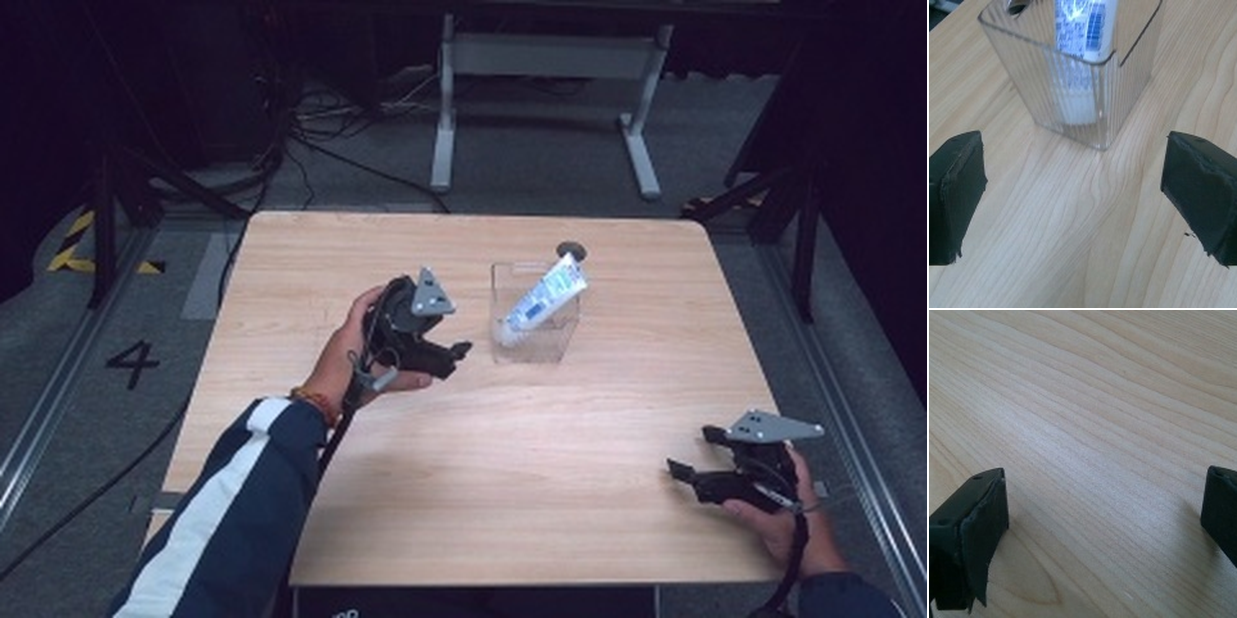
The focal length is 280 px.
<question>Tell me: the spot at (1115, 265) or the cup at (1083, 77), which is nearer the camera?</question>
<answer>the cup at (1083, 77)</answer>
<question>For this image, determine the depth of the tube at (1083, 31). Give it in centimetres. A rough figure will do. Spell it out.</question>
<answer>twenty centimetres</answer>
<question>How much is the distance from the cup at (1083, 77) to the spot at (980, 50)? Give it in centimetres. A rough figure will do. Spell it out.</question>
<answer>twenty-two centimetres</answer>
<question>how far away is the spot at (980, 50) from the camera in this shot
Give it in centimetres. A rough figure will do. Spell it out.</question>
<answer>thirty-three centimetres</answer>
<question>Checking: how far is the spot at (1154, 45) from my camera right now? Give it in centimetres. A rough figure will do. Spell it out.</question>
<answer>twenty-four centimetres</answer>
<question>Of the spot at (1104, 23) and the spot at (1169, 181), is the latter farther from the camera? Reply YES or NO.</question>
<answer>NO</answer>
